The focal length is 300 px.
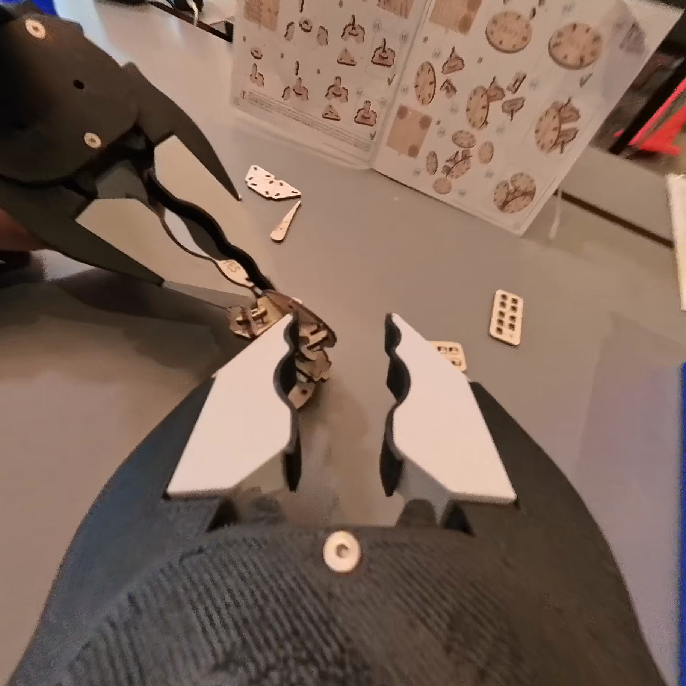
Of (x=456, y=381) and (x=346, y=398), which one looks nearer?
(x=456, y=381)

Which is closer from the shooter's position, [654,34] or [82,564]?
[82,564]

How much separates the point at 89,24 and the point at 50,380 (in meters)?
0.560

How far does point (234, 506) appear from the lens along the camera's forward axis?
0.064m

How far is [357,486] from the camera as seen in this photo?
0.179 metres

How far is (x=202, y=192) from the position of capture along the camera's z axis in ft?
0.517

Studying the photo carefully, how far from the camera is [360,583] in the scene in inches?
1.82

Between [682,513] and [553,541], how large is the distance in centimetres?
23.7

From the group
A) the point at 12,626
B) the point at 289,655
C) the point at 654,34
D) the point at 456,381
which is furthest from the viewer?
the point at 654,34

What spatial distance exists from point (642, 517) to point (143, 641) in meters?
0.271

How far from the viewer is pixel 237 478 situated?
0.065 meters

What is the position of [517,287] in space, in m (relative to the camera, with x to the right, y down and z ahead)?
(0.162, -0.052, 0.280)

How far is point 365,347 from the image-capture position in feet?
0.746

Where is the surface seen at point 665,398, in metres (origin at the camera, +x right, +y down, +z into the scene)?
(0.254, 0.044, 0.238)

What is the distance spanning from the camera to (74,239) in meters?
0.132

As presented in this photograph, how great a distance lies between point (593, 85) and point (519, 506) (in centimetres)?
34.9

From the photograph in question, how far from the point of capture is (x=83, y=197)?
13.4 cm

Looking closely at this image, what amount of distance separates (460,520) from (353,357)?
0.162 m

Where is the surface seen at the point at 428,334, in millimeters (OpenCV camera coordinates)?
(68, -7, 241)

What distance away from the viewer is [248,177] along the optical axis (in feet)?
0.996

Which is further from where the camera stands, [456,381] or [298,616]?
[456,381]

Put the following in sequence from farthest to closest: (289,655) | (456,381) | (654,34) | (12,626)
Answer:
(654,34) > (12,626) > (456,381) > (289,655)

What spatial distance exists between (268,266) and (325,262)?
97 millimetres
